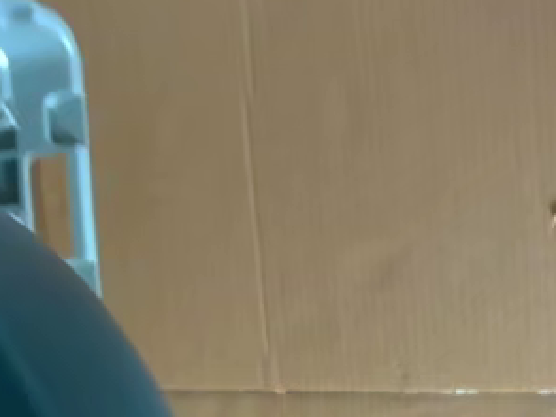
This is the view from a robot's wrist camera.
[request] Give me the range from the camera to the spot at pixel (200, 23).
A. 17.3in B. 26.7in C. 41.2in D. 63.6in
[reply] A
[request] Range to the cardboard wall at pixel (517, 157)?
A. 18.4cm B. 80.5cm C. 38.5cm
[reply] C
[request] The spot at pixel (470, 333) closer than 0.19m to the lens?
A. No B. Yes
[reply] A
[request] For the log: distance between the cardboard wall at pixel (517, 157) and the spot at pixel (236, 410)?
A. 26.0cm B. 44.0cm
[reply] A
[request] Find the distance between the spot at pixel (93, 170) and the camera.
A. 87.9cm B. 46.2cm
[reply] B
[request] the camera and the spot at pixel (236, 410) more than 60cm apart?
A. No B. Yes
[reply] A
